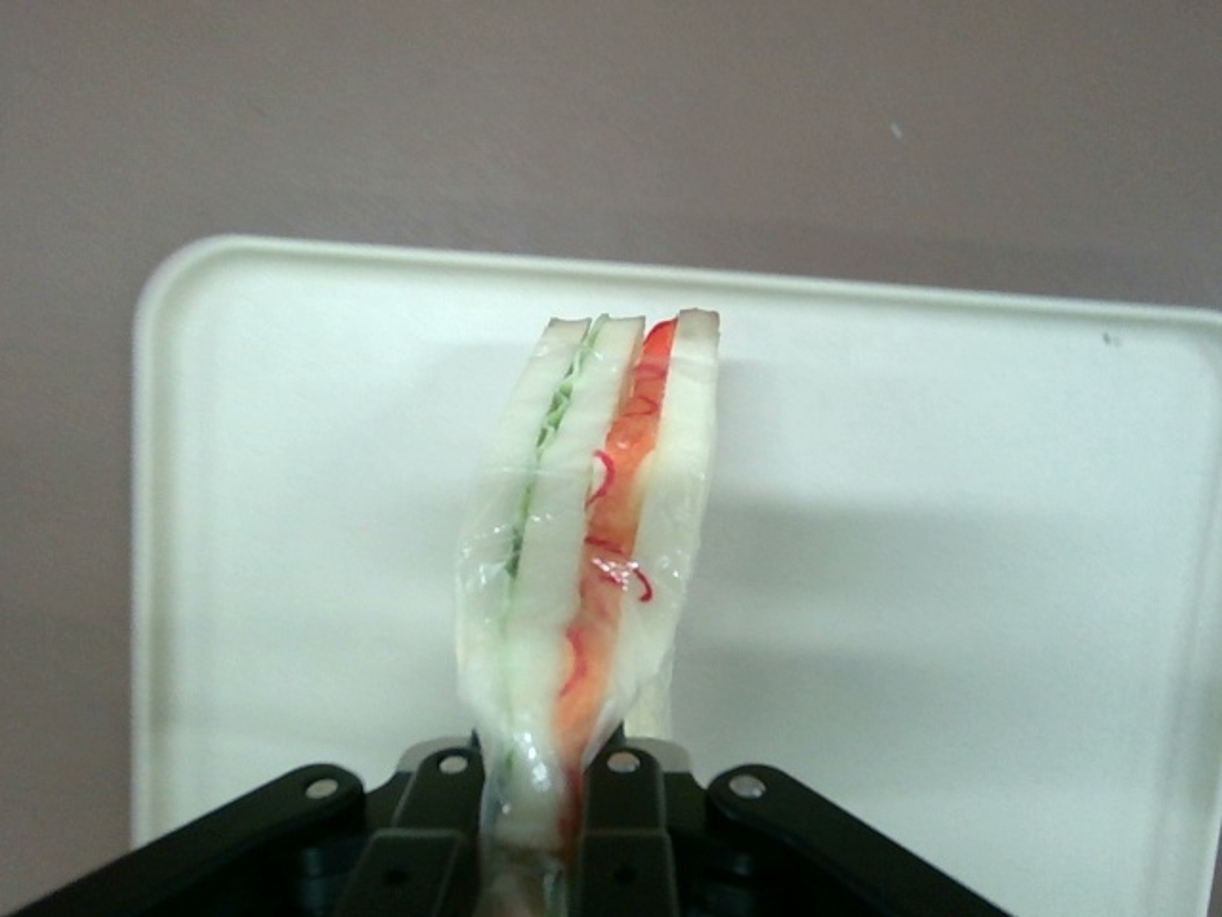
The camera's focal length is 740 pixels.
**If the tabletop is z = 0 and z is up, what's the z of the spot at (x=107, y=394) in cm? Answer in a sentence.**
The spot at (x=107, y=394) is 0 cm above the tabletop.

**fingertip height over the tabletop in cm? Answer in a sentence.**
To bring its tips level with the tabletop, the hand must descend 9 cm.

